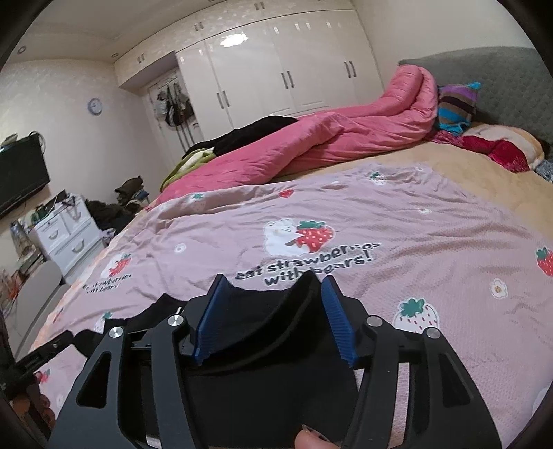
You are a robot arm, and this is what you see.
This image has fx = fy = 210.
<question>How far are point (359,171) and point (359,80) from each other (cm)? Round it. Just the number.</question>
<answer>227</answer>
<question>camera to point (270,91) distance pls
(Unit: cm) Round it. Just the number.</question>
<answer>214</answer>
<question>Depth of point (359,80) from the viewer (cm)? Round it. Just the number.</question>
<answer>202</answer>
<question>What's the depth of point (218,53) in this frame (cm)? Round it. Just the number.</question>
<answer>186</answer>
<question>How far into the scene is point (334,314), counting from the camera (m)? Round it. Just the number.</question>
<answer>0.09</answer>
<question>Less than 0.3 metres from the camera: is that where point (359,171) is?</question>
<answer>No.</answer>
